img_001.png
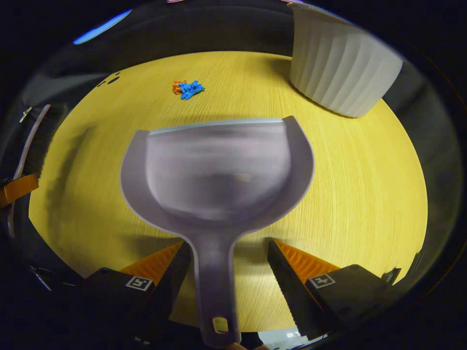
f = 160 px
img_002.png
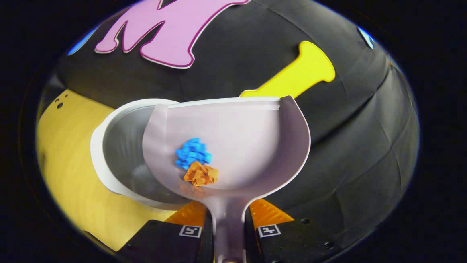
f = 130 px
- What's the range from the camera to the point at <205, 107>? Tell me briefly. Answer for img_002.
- Somewhere near 17.6 centimetres.
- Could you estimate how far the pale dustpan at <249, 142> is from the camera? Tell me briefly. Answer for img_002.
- Estimated at 15.7 centimetres.
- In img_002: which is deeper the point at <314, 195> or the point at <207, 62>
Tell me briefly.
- The point at <314, 195>.
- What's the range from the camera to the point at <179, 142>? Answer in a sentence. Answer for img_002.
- Its depth is about 16.3 centimetres.
